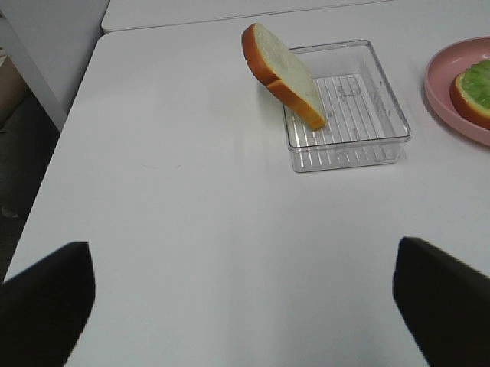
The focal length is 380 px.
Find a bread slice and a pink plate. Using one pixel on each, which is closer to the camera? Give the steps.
Bread slice: pixel (274, 65), depth ~ 43.2 cm
Pink plate: pixel (458, 56), depth ~ 53.0 cm
Depths: 43.2 < 53.0
Answer: bread slice
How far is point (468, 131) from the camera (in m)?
0.436
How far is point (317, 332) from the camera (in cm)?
33.2
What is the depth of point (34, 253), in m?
0.413
